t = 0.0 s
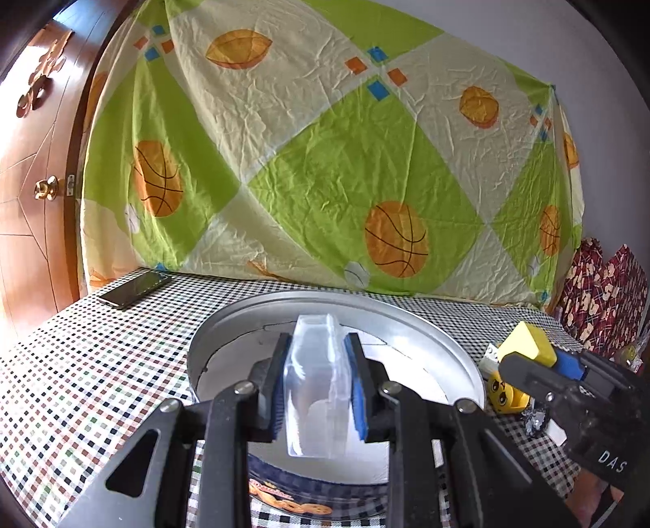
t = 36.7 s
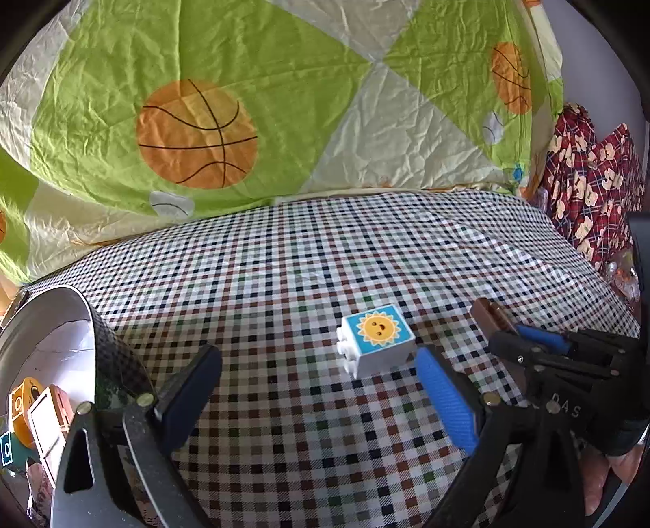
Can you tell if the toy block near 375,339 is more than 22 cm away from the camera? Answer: Nope.
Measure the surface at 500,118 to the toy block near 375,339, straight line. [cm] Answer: About 47.4 cm.
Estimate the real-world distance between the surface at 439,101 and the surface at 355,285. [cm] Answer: About 31.8 cm.
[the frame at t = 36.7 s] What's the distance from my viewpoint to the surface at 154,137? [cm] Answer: About 22.1 cm.
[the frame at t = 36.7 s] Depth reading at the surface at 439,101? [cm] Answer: About 27.4 cm.
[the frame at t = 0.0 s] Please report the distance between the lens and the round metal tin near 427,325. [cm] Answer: About 27.7 cm.
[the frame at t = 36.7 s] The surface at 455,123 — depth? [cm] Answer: About 30.0 cm.
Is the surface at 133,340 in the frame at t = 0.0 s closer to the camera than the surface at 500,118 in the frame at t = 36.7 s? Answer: Yep.
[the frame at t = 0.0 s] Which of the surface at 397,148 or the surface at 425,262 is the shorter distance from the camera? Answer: The surface at 397,148.
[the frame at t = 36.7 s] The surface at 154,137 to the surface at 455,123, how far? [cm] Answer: About 43.8 cm.
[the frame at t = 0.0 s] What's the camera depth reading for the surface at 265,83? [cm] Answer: About 36.5 cm.
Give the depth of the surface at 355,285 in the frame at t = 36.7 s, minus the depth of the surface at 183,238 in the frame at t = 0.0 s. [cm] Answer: -22.7 cm.
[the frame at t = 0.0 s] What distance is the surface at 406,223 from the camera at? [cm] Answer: About 48.0 cm.
